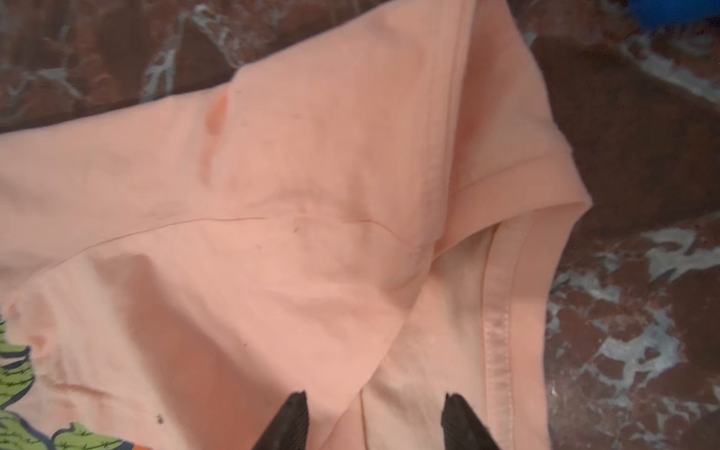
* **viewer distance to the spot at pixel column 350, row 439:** 15.1 centimeters
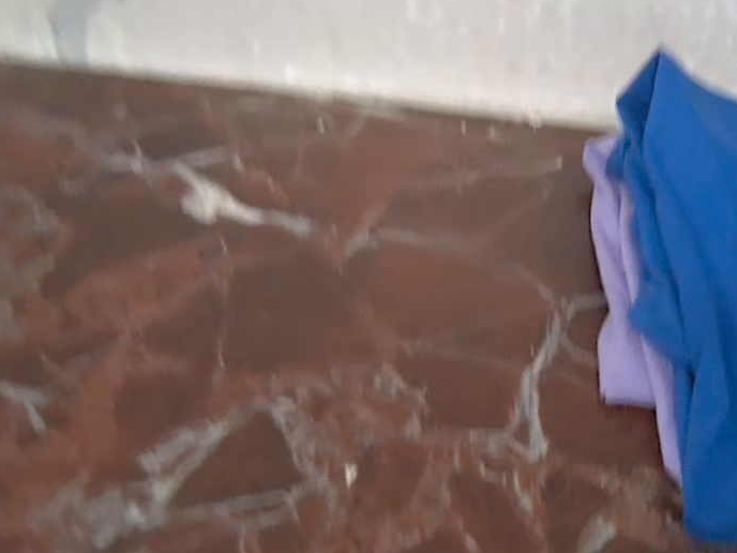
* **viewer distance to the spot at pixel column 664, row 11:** 42.0 centimeters
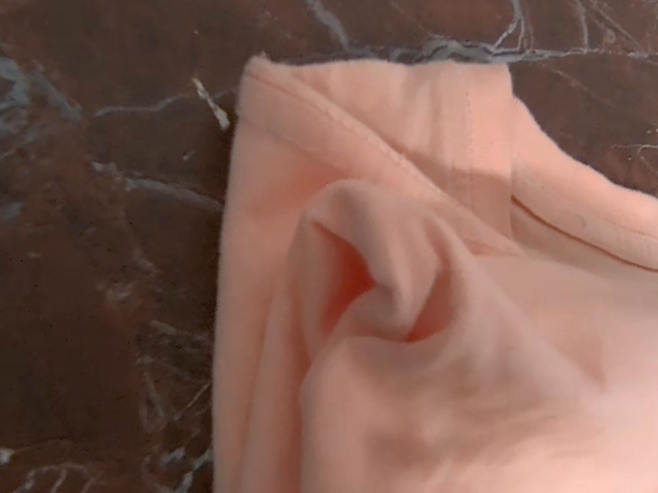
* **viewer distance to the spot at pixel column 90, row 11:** 12.2 centimeters
